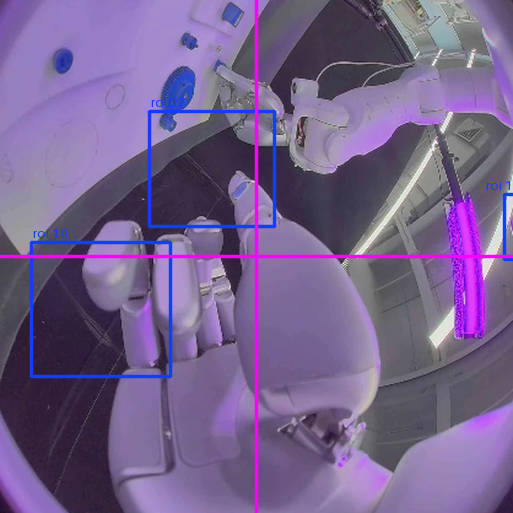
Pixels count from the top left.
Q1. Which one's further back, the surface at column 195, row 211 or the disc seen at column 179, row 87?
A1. The surface at column 195, row 211.

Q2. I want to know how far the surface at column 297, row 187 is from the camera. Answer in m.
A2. 1.008 m.

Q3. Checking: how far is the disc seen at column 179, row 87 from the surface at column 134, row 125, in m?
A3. 0.073 m.

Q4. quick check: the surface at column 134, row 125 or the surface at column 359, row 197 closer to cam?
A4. The surface at column 134, row 125.

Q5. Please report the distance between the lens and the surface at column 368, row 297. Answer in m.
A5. 2.282 m.

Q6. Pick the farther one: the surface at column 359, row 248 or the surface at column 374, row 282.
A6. The surface at column 374, row 282.

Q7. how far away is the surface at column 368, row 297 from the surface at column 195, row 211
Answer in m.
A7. 2.670 m.

